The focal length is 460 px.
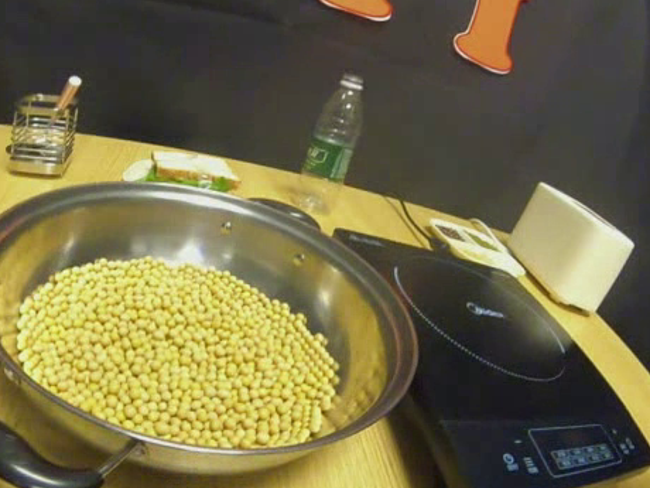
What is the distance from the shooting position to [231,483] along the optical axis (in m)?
0.209

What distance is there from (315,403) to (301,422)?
2.1 centimetres

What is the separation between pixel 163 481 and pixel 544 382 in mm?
321

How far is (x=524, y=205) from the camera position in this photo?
1.027m

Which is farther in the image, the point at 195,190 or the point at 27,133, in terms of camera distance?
the point at 27,133

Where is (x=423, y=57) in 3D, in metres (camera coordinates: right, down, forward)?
(0.221, -0.405, 0.809)

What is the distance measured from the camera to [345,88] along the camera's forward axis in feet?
1.953

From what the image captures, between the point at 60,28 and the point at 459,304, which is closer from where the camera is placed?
the point at 459,304

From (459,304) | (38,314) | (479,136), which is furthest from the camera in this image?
(479,136)

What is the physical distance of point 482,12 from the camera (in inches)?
30.58

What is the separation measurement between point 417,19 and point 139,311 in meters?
0.801

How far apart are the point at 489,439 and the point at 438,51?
795 millimetres

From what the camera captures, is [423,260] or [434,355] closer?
[434,355]

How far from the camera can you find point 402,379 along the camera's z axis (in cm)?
23.4

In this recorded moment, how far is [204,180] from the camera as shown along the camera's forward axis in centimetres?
53.6

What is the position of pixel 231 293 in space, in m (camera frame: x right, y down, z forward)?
(-0.072, 0.043, 0.340)

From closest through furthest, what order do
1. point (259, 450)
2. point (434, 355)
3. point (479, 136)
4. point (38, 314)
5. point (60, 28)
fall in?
point (259, 450)
point (38, 314)
point (434, 355)
point (60, 28)
point (479, 136)

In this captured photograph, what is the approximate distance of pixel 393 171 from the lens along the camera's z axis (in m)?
0.917

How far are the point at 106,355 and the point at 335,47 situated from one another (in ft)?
2.441

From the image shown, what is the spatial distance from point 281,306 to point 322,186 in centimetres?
32.2

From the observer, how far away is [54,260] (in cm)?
27.6

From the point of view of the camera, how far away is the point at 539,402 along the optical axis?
31.8 centimetres

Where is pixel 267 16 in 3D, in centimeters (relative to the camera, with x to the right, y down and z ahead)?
(-6.3, -46.6, 72.4)
